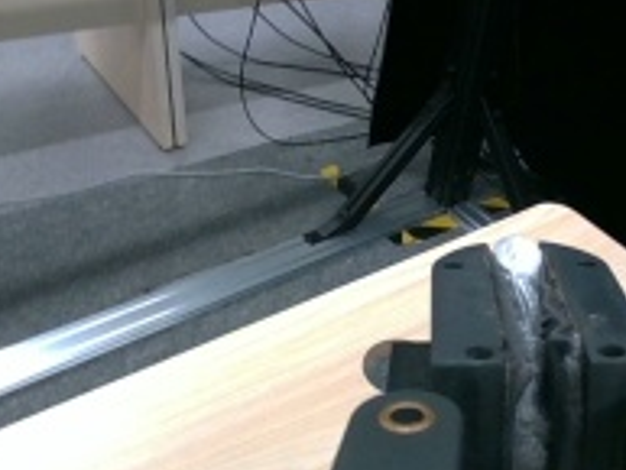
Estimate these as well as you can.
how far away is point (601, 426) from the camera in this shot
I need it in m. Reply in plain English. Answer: In this image, the depth of point (601, 426) is roughly 0.065m.
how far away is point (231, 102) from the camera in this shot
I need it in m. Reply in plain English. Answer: In this image, the depth of point (231, 102) is roughly 1.940m.
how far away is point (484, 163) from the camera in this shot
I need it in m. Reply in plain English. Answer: In this image, the depth of point (484, 163) is roughly 1.599m.
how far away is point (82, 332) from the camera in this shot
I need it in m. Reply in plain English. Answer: In this image, the depth of point (82, 332) is roughly 1.313m.
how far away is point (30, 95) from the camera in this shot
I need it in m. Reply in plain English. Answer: In this image, the depth of point (30, 95) is roughly 1.905m.
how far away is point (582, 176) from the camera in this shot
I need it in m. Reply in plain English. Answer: In this image, the depth of point (582, 176) is roughly 1.323m.
